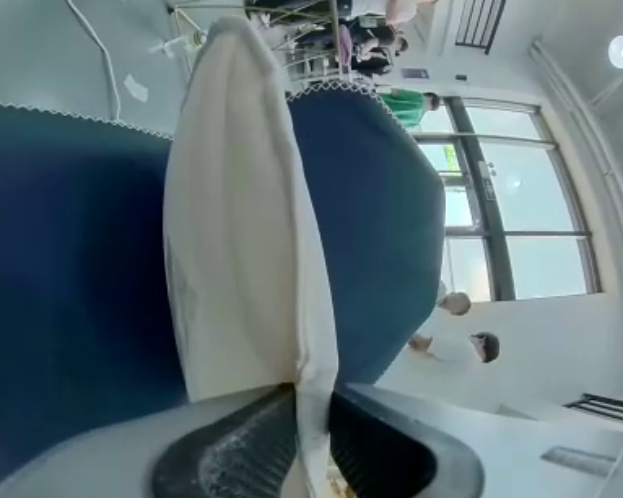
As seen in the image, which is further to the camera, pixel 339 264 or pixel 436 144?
pixel 436 144

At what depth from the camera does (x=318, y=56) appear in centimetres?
278.3

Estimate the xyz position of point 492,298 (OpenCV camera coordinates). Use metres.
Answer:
(2.137, 0.554, 2.501)

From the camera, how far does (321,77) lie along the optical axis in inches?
106.59

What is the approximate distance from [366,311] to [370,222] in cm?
13.2

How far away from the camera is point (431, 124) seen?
332.6cm

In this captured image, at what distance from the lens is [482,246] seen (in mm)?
2762

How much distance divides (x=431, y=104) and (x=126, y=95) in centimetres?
276.2

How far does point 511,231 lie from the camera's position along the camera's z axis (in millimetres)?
2689

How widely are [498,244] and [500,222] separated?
320mm

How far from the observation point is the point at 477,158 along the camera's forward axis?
3.00 metres

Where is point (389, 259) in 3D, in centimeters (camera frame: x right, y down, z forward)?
(11.2, 1.4, 34.4)

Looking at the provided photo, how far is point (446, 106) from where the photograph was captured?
11.097 feet

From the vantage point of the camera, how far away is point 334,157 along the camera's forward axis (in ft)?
0.94

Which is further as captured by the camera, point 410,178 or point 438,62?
point 438,62

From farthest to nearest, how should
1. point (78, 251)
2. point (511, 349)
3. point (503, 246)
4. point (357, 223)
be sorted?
point (503, 246) → point (511, 349) → point (357, 223) → point (78, 251)

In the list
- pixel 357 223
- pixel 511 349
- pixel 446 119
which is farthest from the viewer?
pixel 446 119

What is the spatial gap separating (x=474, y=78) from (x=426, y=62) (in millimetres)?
805

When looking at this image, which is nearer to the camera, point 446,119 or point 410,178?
point 410,178

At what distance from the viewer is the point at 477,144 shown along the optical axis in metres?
3.07

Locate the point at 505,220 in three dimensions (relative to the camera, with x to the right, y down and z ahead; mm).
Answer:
(2541, -413, 2774)

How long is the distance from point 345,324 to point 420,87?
4.18 metres

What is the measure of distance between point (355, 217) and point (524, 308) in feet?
9.78
